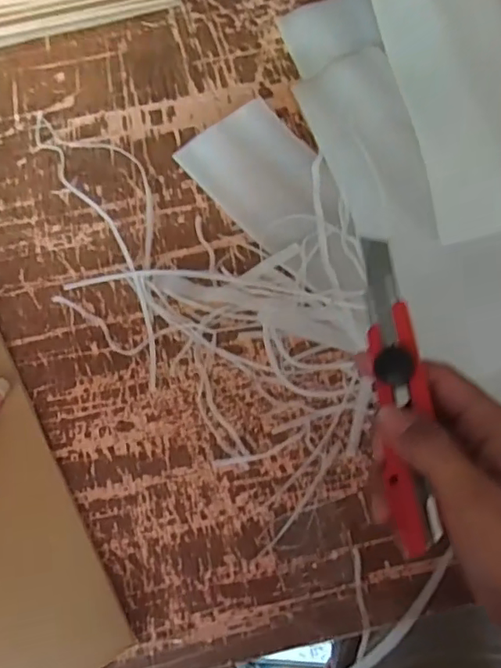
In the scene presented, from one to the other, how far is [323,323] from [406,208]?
0.103 meters

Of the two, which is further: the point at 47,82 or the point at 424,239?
the point at 47,82

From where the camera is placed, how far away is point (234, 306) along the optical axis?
44.5cm

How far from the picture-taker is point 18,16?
61.6 centimetres

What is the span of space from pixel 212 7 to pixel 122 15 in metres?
0.096

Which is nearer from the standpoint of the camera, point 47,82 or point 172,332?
point 172,332

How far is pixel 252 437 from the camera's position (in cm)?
40.0

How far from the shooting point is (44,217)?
0.507m

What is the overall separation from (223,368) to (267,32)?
380 millimetres

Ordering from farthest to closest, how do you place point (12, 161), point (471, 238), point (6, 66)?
point (6, 66)
point (12, 161)
point (471, 238)

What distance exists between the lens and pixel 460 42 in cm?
42.5

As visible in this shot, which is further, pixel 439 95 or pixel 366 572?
pixel 439 95

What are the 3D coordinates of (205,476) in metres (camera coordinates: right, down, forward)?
(-0.031, 0.098, 0.390)

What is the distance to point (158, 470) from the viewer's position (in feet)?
1.293

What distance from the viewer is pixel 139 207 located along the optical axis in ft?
1.654

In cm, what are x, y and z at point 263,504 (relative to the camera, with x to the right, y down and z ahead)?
(0.8, 11.5, 37.9)

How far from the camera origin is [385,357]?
0.315 m

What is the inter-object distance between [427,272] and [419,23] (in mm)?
200

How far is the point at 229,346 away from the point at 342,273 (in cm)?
10.1

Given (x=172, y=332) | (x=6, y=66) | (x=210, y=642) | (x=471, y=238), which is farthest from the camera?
(x=6, y=66)

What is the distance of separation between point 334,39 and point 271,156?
172 millimetres

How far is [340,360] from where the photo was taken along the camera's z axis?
1.375 ft

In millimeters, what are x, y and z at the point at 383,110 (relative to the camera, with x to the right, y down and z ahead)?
(111, -186, 484)
